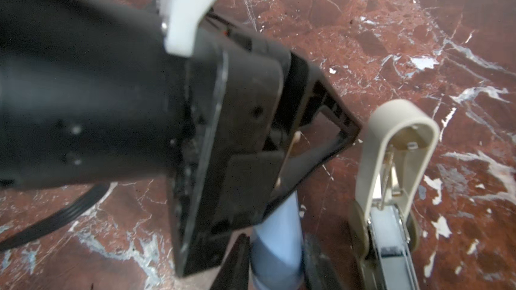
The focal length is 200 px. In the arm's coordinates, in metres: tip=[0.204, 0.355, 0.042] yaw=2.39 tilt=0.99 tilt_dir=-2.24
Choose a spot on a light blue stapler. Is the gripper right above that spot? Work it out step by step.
Light blue stapler: at (279, 227)
Where the gripper would land: (271, 243)
Error right in the picture: about 0.003 m
Error up in the picture: about 0.007 m
Picture right, in the arm's axes = (cos(yaw), sin(yaw)) = (cos(2.39), sin(2.39)) = (-0.731, 0.683)
Picture up, in the arm's axes = (-sin(yaw), cos(yaw)) = (-0.683, -0.731)
Move = error right * picture right + error up * picture up = 0.003 * (-0.731, 0.683) + 0.007 * (-0.683, -0.731) = (-0.007, -0.003) m
Goal = tip + move = (0.204, 0.355) + (-0.007, -0.003) = (0.197, 0.352) m
Distance to move = sqrt((-0.007)^2 + (-0.003)^2) = 0.008 m
Lined up (within 0.02 m)? 0.008 < 0.02, so yes
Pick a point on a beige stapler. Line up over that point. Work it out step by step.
Beige stapler: at (397, 146)
Where the gripper would land: (271, 243)
Error right in the picture: about 0.059 m
Error up in the picture: about 0.036 m
Picture right, in the arm's axes = (cos(yaw), sin(yaw)) = (cos(2.39), sin(2.39)) = (-0.731, 0.683)
Picture up, in the arm's axes = (-sin(yaw), cos(yaw)) = (-0.683, -0.731)
Move = error right * picture right + error up * picture up = 0.059 * (-0.731, 0.683) + 0.036 * (-0.683, -0.731) = (-0.068, 0.014) m
Goal = tip + move = (0.204, 0.355) + (-0.068, 0.014) = (0.136, 0.369) m
Distance to move = sqrt((-0.068)^2 + 0.014^2) = 0.069 m
Lined up before the move (within 0.02 m)? 0.069 >= 0.02, so no
